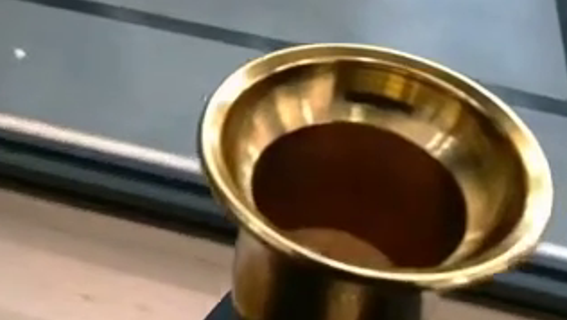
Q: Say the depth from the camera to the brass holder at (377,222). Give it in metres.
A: 0.071 m
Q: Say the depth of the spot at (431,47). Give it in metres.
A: 1.855 m
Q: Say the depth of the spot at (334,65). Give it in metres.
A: 0.067 m
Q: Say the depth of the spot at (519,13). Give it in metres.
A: 2.045 m
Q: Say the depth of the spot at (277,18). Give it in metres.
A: 1.873 m
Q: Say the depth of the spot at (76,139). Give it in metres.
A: 0.258 m
